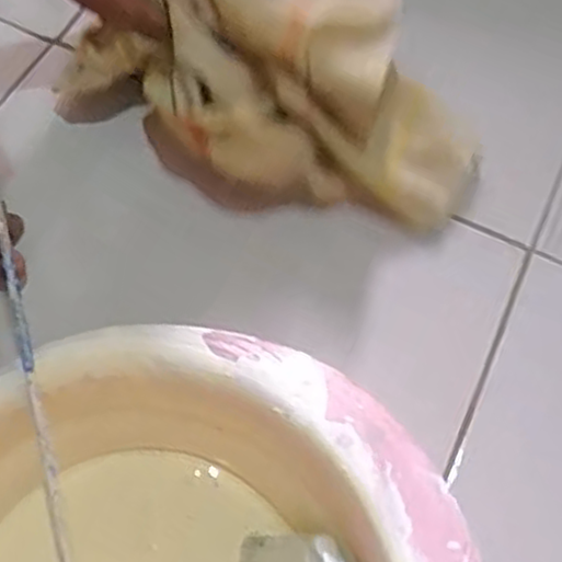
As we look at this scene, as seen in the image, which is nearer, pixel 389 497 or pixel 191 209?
pixel 389 497

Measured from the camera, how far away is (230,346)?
0.397 meters

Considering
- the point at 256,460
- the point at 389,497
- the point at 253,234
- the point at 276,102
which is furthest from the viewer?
the point at 253,234

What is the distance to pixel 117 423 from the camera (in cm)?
43.0

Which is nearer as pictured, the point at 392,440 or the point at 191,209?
the point at 392,440

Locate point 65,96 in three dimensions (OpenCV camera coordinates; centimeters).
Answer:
(-16.0, -13.5, 54.9)

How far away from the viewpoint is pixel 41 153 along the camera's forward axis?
56.6cm

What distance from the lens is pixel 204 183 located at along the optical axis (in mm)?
557

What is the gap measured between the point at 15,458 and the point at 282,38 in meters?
0.285

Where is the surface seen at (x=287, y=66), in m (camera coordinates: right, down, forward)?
(0.004, -0.137, 0.480)

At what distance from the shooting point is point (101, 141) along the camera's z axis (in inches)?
22.14

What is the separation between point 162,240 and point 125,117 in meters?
0.096

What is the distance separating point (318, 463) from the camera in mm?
389

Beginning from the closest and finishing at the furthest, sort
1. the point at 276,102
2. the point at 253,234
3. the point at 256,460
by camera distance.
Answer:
the point at 256,460 < the point at 276,102 < the point at 253,234

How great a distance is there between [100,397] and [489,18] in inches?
35.12

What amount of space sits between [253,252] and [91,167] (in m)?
0.138

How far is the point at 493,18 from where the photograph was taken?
1077mm

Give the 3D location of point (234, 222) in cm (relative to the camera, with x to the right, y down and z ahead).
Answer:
(-3.4, -4.3, 55.9)

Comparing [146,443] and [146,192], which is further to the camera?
[146,192]

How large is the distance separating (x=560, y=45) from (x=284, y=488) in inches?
34.00

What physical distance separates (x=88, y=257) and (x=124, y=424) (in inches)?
8.02

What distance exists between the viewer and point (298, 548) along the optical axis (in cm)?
39.9

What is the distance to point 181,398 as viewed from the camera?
0.409 meters
